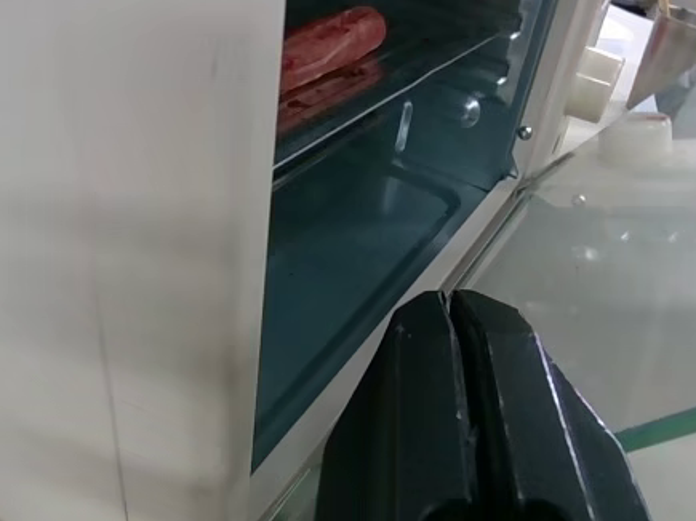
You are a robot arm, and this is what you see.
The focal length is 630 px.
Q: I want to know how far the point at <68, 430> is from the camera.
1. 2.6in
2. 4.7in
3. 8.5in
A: 2
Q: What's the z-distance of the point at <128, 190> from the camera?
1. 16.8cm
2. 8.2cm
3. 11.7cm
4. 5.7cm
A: 2
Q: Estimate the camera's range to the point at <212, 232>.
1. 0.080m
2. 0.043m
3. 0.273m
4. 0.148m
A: 1
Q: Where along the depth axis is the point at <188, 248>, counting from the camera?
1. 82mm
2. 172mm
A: 1
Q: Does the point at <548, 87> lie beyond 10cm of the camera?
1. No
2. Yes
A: 2
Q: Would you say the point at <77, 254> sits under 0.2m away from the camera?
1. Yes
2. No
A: 1
